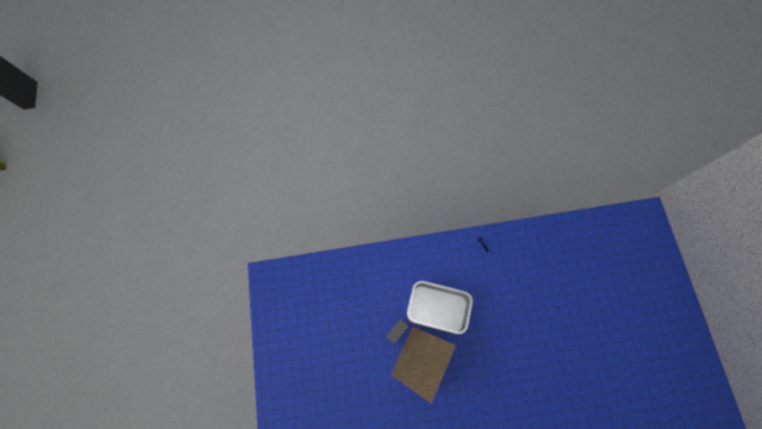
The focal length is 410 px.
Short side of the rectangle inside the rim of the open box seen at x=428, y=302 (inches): 3
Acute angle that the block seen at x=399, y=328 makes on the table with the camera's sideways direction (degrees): 48
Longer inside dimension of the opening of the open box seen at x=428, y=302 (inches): 5
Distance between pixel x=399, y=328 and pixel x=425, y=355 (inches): 4
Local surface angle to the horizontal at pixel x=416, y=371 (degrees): 58
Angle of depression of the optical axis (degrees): 73
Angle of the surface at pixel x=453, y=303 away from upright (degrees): 90
